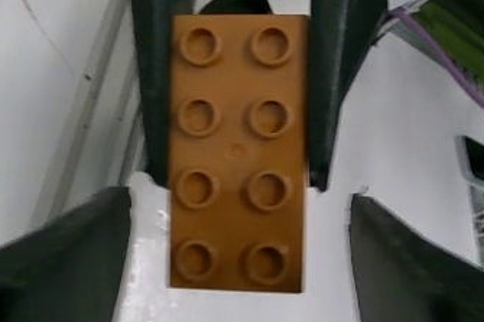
real length of the brown lego?
My estimate is 6.2 cm.
What does the brown lego measure across?
3.1 cm wide.
Give the depth of the brown lego relative to the camera.
Somewhere near 12.8 cm.
